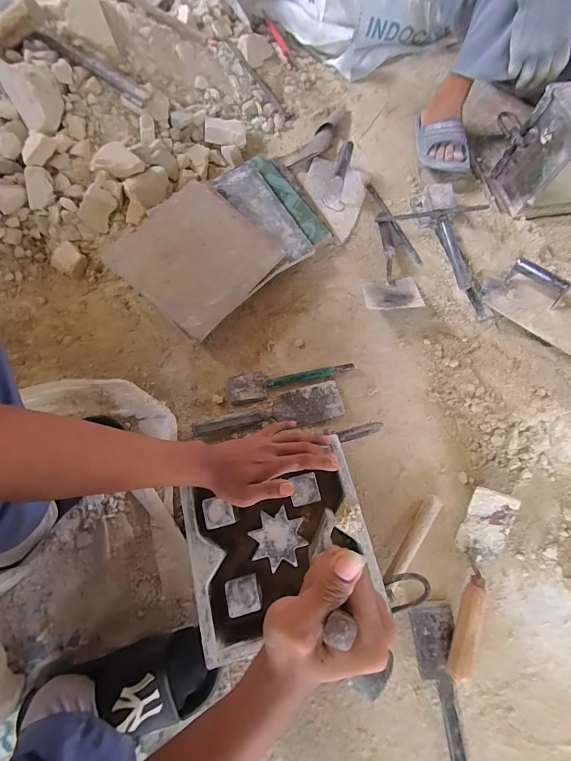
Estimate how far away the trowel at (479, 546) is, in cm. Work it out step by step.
Edges: (502, 493), (449, 675)
Physical size ≈ 28.8 cm
Size in the image = √((502 − 449)² + (675 − 493)²) = 190 px
Focal length ≈ 350 px
Distance from the camera = focal length × physical size / size in the image = 350 × 28.8 / 190 = 53.1 cm
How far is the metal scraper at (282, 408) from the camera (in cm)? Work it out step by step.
Edges: (193, 434), (341, 398)
Physical size ≈ 27.4 cm
Size in the image = √((341 − 193)² + (434 − 398)²) = 152 px
Distance from the camera = focal length × physical size / size in the image = 350 × 27.4 / 152 = 63.1 cm
